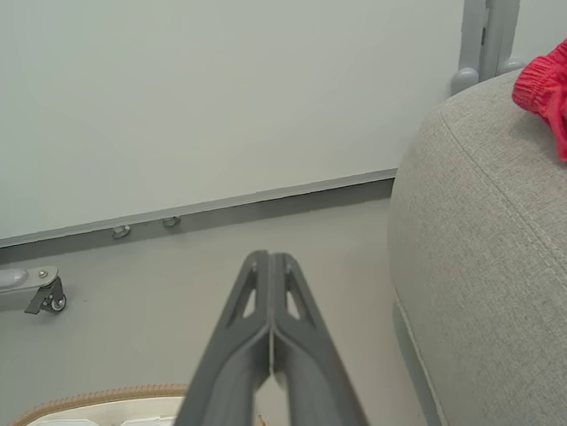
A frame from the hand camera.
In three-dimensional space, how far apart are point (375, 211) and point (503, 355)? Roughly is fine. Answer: 56 cm
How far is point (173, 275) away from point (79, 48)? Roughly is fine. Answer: 41 cm
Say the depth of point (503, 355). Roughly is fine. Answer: 26 cm
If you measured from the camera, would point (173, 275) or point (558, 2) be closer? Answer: Point (558, 2)
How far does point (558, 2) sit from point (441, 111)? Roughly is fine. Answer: 38 cm
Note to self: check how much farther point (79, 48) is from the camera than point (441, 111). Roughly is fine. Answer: 20 cm
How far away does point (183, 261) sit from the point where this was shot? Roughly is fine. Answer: 79 cm
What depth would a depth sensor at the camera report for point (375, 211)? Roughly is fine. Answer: 81 cm
